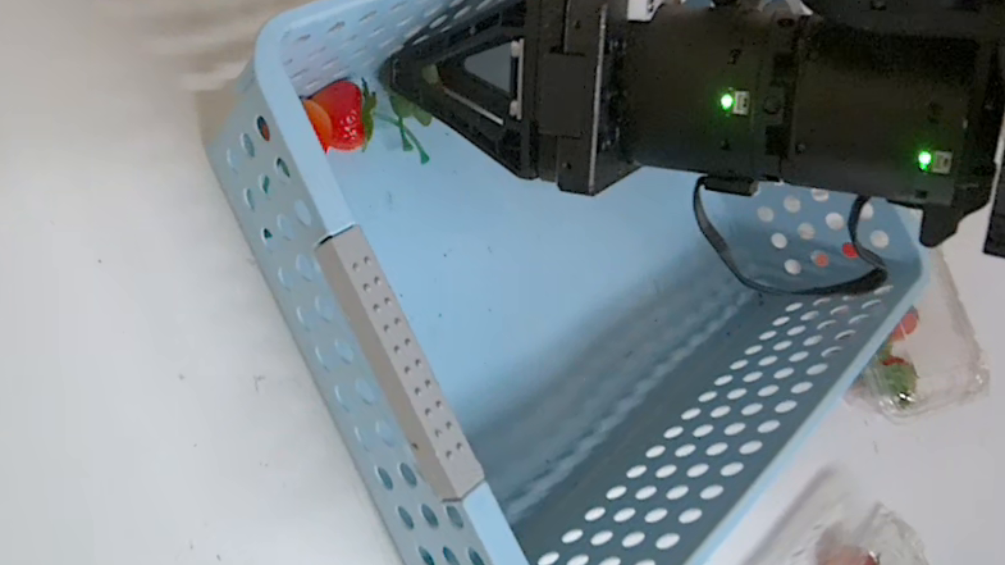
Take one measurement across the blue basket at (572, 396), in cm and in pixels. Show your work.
True span ~ 23.2 cm
Edges: (262, 33), (757, 496)
Span in the image = sqrt((757 - 262)**2 + (496 - 33)**2) = 678 px
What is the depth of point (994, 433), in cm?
53.6
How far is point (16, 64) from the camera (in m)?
0.301
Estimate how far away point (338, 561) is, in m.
0.304
